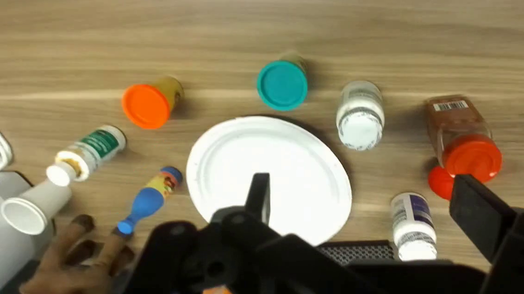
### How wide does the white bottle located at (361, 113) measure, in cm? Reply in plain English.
From the image, the width of the white bottle located at (361, 113) is estimated at 4.3 centimeters.

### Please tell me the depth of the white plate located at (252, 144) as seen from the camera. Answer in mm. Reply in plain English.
In camera coordinates, the white plate located at (252, 144) has a depth of 430 millimeters.

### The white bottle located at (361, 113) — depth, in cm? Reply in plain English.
The z-distance from the camera to the white bottle located at (361, 113) is 29.9 centimeters.

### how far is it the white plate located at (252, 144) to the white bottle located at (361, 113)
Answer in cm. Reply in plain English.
As the crow flies, the white plate located at (252, 144) to the white bottle located at (361, 113) is 17.5 centimeters.

